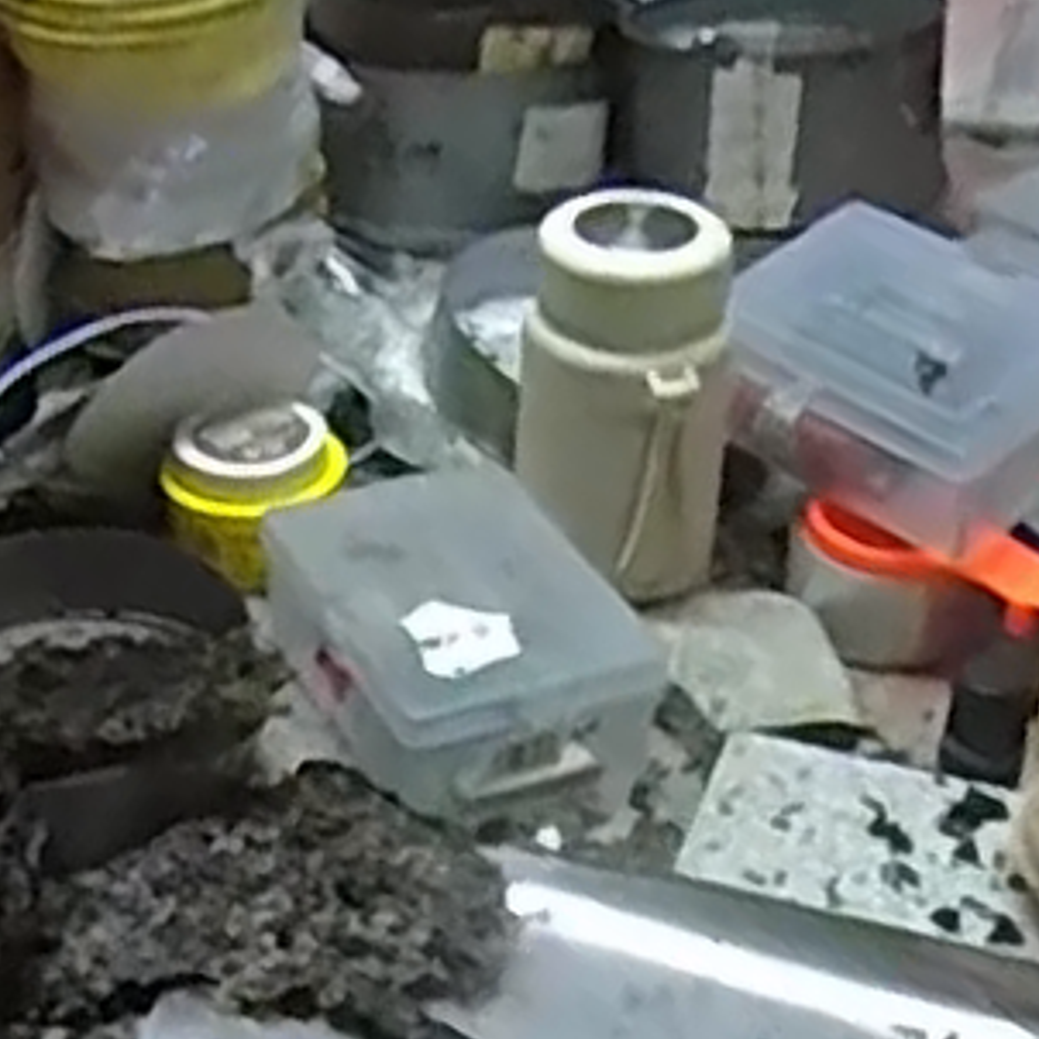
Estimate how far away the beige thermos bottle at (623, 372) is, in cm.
97.4
